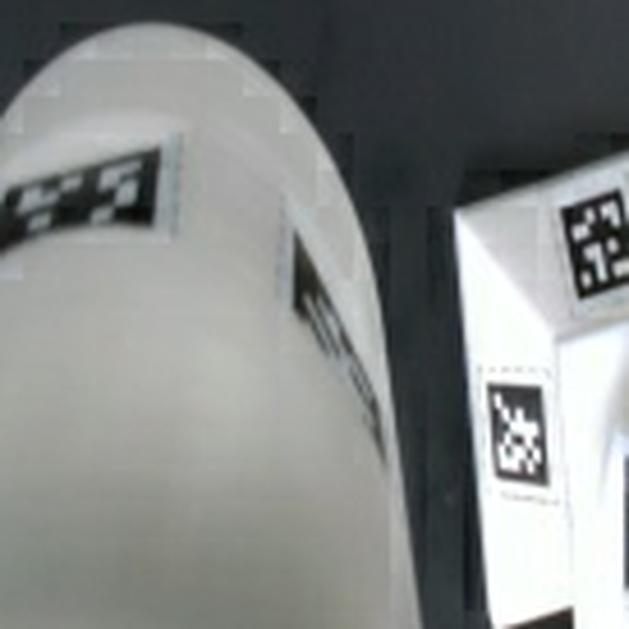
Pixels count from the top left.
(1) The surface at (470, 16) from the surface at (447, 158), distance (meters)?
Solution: 0.027 meters
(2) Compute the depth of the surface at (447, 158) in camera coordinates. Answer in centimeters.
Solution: 24.5 centimeters
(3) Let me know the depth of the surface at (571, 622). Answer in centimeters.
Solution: 26.1 centimeters
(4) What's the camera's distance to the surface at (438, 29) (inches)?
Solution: 9.5 inches
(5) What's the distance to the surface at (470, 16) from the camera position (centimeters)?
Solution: 24.0 centimeters
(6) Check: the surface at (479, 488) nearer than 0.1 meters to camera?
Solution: No
